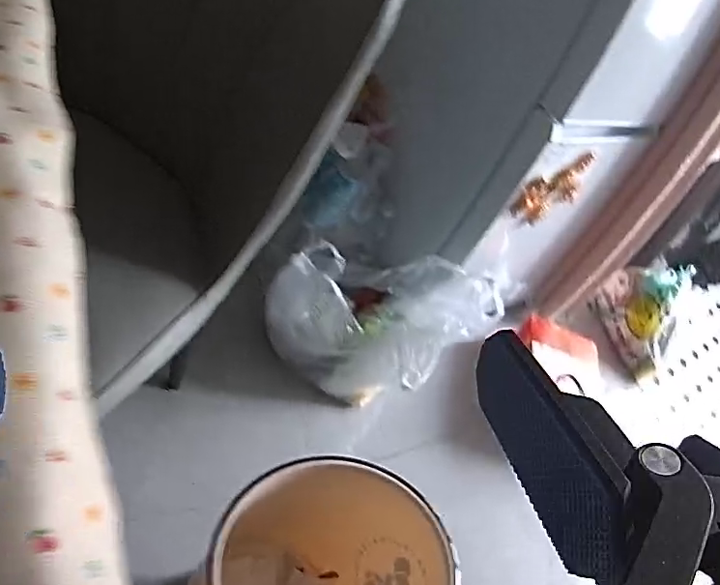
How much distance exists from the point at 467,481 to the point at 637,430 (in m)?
0.567

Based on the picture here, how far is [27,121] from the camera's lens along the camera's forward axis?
240 millimetres

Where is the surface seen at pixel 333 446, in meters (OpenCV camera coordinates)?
(-0.038, 0.277, 1.050)

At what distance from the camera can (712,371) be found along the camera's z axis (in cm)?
169.2

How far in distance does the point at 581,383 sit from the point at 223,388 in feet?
2.478

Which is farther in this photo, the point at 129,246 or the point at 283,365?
the point at 283,365

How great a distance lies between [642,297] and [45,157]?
5.177ft

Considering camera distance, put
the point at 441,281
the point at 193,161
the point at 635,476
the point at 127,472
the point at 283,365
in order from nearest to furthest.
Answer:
the point at 635,476, the point at 193,161, the point at 127,472, the point at 441,281, the point at 283,365

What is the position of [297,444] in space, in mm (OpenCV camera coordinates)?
(-101, 268, 1022)

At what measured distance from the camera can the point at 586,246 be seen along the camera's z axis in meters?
1.311

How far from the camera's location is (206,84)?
1.970 ft

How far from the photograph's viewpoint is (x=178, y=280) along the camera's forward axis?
58.3 centimetres

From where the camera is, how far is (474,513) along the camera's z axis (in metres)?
1.085

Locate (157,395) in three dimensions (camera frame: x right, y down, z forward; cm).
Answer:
(-33.1, 18.2, 95.2)

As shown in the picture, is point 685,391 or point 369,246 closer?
point 369,246

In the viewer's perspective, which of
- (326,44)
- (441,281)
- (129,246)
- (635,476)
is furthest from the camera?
(441,281)

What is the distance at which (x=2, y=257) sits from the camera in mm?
194

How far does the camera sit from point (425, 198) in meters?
1.114

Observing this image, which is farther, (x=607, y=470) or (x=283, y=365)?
(x=283, y=365)

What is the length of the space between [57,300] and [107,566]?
0.101m

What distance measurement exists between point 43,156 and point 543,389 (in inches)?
9.15

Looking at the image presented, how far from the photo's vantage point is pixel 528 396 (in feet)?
0.333

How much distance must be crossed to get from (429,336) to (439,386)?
320 millimetres
